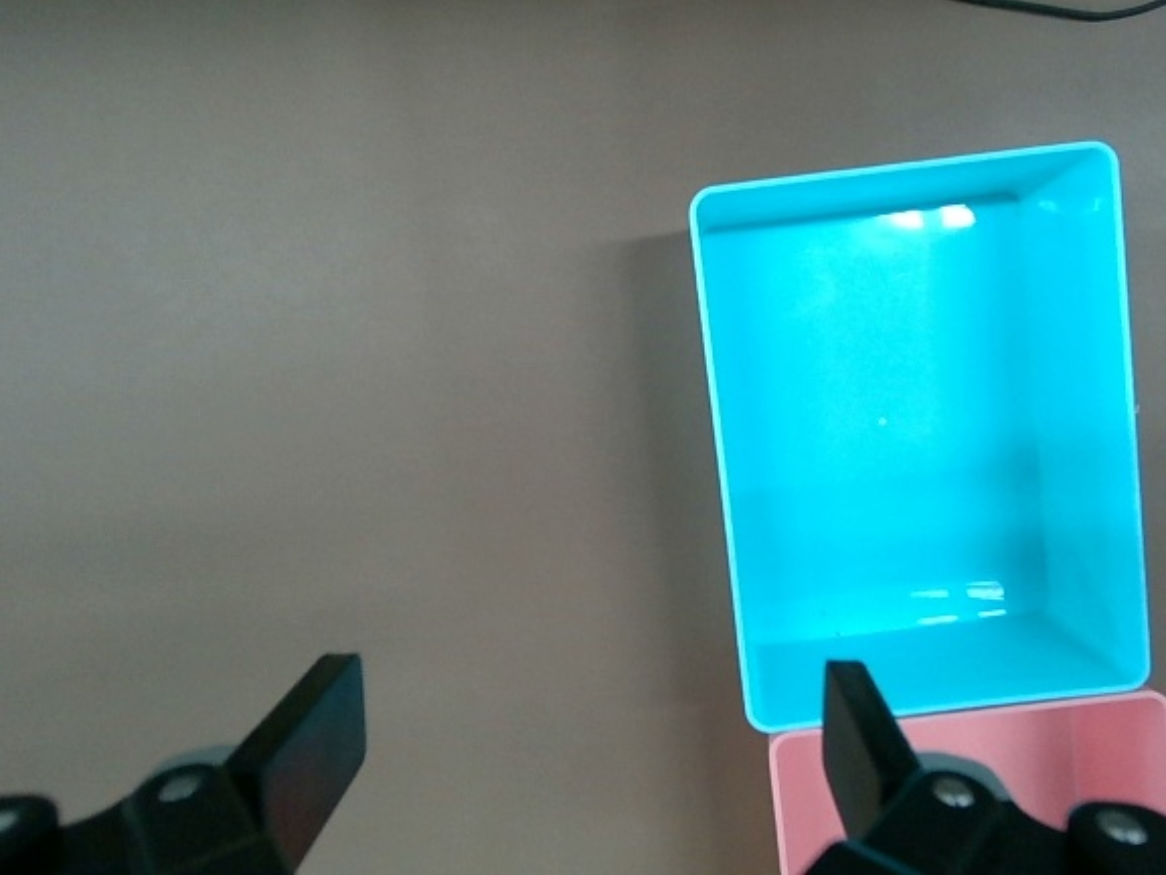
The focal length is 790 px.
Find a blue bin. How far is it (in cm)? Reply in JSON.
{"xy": [915, 323], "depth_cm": 53.3}
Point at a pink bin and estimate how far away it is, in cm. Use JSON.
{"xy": [1059, 754], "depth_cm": 55.8}
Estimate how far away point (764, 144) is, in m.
0.531
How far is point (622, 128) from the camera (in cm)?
53.1
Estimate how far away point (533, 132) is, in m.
0.532
